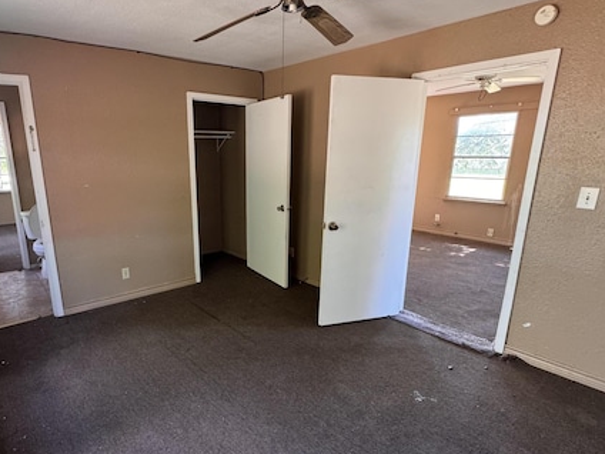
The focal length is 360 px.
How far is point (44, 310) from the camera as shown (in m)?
2.88

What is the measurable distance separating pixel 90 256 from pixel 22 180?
5.74 ft

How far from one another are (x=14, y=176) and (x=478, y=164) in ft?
20.5

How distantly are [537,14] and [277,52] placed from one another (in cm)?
180

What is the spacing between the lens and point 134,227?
10.5 feet

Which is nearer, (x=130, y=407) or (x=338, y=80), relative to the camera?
(x=130, y=407)

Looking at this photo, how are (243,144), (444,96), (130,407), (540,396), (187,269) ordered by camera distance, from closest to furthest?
(130,407) → (540,396) → (187,269) → (243,144) → (444,96)

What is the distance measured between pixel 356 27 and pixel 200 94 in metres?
1.56

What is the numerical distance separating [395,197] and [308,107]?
1.32m

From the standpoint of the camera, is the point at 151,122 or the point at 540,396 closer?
the point at 540,396

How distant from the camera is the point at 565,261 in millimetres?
2495

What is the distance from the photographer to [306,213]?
385 centimetres

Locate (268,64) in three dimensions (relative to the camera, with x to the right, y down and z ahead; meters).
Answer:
(-0.39, -1.63, 3.77)

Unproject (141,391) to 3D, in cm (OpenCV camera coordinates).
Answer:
(-97, 99, 201)

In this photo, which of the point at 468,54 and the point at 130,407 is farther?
the point at 468,54

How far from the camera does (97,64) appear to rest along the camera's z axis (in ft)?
9.16

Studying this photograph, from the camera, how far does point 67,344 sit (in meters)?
2.40

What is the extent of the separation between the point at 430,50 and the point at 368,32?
46cm

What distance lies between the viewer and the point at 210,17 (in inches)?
91.4

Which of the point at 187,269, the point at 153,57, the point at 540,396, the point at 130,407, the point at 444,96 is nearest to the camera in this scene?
the point at 130,407

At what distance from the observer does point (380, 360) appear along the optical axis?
2564 mm

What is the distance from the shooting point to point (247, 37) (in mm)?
2780

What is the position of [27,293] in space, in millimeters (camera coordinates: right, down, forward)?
(-2781, 669, 3218)
